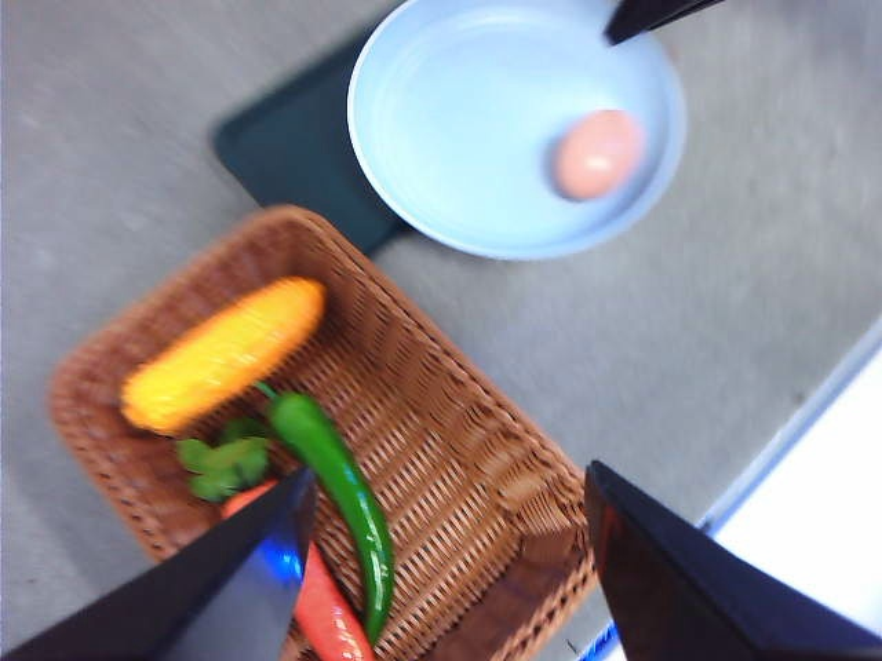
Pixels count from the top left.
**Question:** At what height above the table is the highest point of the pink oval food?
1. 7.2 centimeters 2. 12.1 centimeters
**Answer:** 1. 7.2 centimeters

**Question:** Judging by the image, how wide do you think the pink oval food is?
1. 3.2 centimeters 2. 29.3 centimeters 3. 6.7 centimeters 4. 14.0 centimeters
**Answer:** 3. 6.7 centimeters

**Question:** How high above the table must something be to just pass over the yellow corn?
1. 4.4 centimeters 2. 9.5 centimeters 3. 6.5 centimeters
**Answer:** 3. 6.5 centimeters

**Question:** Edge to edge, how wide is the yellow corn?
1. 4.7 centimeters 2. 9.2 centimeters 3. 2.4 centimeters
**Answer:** 1. 4.7 centimeters

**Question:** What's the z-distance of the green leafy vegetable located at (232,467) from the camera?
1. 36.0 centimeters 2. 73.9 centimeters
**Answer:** 1. 36.0 centimeters

